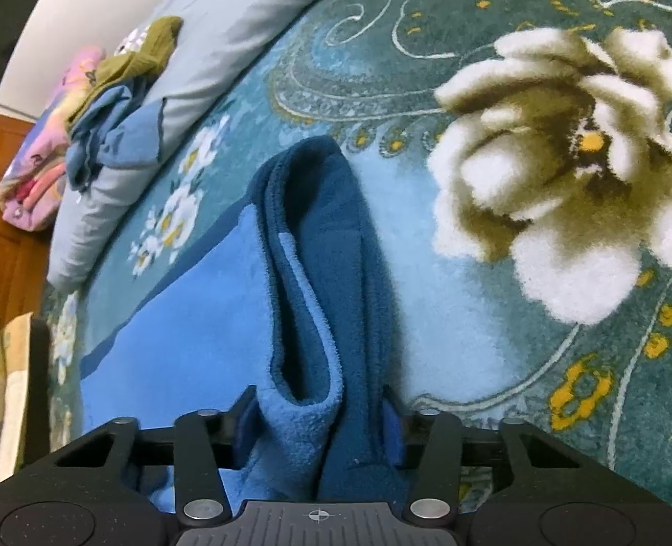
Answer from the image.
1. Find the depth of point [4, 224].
91.6cm
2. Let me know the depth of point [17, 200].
91.1cm
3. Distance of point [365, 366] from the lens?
12.6cm
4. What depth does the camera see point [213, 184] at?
34.6cm
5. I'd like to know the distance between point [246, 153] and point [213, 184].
5.1cm
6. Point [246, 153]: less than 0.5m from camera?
Yes
